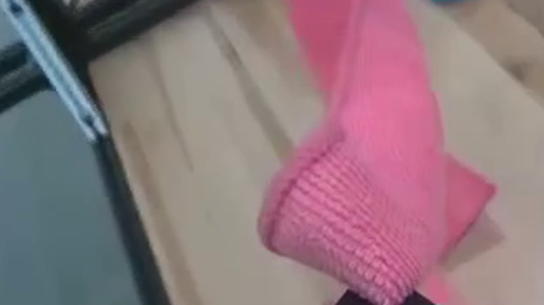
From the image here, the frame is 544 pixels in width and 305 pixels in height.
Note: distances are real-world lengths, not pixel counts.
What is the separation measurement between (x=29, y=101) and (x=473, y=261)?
488 mm

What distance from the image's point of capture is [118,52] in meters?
0.60

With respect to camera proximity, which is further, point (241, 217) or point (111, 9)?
point (111, 9)

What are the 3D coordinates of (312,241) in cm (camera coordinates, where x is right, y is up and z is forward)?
(0.8, -1.7, 10.4)

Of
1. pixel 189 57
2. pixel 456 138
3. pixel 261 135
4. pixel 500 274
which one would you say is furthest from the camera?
pixel 189 57

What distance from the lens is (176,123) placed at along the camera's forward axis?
20.31 inches

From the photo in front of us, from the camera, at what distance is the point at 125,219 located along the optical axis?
0.47 metres

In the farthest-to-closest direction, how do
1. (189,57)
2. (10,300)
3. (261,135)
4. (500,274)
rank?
(10,300)
(189,57)
(261,135)
(500,274)

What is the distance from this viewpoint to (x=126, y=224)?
466mm

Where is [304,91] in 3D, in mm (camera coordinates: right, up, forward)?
(30, 52, 484)

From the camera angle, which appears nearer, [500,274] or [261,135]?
[500,274]

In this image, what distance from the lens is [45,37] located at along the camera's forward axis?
52.9cm

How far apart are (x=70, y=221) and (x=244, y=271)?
1402mm

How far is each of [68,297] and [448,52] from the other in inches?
53.61

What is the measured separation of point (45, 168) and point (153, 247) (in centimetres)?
154.3

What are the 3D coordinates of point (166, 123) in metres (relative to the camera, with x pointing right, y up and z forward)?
(-0.096, 0.026, 0.520)

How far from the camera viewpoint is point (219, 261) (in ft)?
1.36

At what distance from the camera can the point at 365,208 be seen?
106 mm

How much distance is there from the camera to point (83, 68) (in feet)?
1.94

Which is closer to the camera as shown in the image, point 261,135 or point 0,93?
point 261,135

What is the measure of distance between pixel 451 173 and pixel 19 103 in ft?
1.51

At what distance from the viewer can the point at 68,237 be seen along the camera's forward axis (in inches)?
64.42
